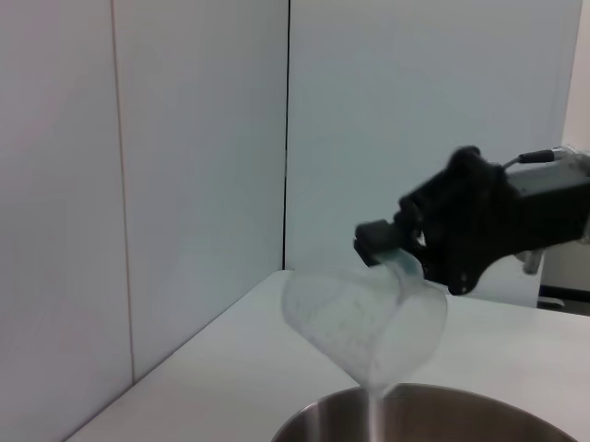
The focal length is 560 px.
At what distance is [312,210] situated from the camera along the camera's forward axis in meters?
0.92

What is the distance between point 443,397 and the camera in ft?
1.38

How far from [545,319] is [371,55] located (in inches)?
17.40

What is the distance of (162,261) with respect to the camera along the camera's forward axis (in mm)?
623

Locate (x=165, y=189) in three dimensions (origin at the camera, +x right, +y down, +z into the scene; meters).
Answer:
(-0.134, -0.037, 0.611)

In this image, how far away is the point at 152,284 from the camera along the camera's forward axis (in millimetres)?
611

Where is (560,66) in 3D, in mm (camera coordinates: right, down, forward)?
(352, -203, 733)

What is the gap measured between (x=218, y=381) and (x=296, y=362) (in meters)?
0.10

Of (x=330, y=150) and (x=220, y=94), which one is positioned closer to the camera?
(x=220, y=94)

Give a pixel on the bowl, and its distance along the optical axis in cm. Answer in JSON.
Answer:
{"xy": [323, 413], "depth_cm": 40.5}

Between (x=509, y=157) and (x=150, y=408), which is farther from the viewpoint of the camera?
(x=509, y=157)

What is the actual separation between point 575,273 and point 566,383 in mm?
2356

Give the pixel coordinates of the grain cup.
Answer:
(363, 322)

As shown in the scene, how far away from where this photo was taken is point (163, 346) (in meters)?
0.65

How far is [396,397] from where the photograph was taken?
0.42 metres

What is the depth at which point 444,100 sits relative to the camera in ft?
2.62

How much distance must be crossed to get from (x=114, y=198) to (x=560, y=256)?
2.63 meters

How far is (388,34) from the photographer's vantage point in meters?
0.80

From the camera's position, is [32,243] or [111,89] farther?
[111,89]
